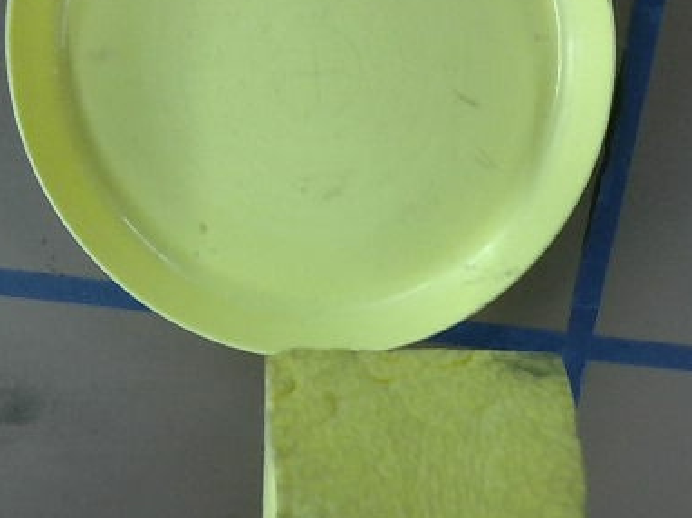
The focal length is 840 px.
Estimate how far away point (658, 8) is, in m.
0.272
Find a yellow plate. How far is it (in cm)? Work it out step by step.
Position in the image: (312, 53)
Edges: (11, 90), (609, 90)
Size in the image = 609 - 11 = 598 px
Actual size ~ 18.4 cm
Distance from the camera = focal length * actual size / size in the image = 840 * 18.4 / 598 = 25.8 cm
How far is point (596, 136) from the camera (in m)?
0.265
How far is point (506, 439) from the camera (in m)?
0.151
